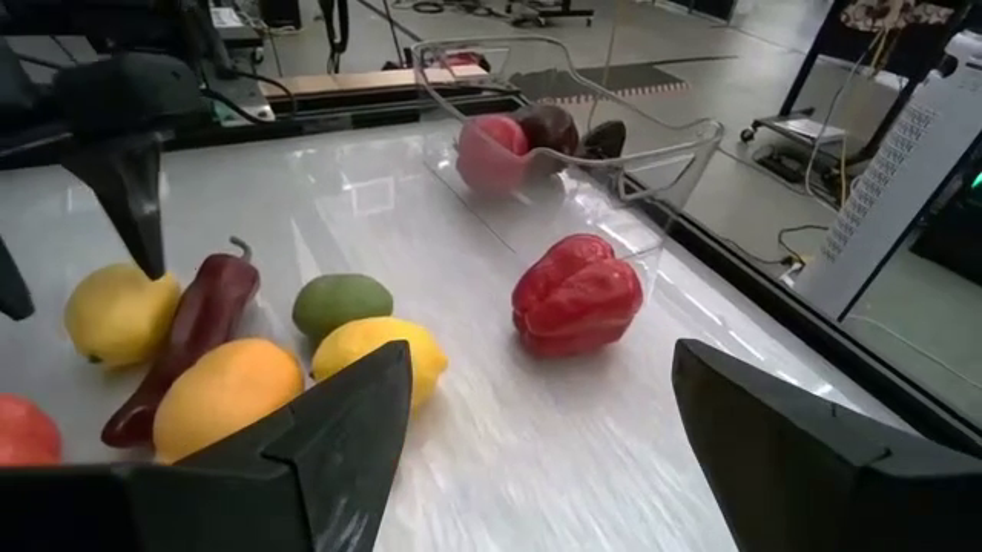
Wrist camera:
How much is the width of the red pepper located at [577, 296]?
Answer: about 0.078 meters
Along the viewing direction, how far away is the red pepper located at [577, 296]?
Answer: about 0.295 meters
